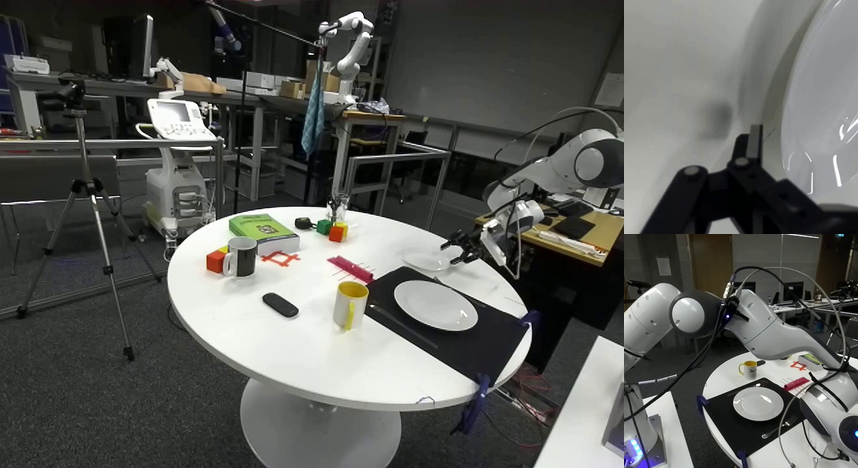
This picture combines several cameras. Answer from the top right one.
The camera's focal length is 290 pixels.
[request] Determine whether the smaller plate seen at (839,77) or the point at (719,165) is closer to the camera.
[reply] the point at (719,165)
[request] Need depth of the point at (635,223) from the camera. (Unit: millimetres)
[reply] about 148mm
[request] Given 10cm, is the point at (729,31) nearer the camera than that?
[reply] no
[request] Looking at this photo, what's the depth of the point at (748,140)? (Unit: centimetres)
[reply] about 13.9cm
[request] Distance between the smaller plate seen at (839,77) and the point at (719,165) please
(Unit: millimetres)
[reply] about 110mm
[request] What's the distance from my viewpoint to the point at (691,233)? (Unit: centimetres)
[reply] about 9.4cm
